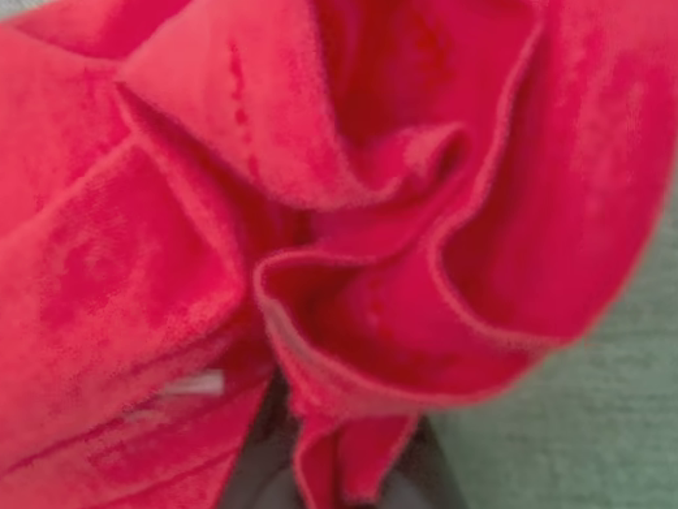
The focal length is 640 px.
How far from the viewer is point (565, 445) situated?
3.36 inches

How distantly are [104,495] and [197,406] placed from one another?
0.021 m

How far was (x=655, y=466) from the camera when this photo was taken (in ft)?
0.272

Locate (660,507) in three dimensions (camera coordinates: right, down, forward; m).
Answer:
(0.043, 0.034, 0.082)

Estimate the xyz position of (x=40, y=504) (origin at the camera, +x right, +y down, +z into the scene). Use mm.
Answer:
(-47, 39, 96)

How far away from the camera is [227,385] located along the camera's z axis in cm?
9.0

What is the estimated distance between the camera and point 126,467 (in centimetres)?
9.3

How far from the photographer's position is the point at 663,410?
0.273 ft

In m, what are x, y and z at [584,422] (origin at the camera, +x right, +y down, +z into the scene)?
(0.033, 0.023, 0.085)

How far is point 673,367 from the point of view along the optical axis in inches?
3.29

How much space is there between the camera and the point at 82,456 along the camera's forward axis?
0.093 meters

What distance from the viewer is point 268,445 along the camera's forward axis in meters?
0.076

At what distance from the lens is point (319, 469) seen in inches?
2.88
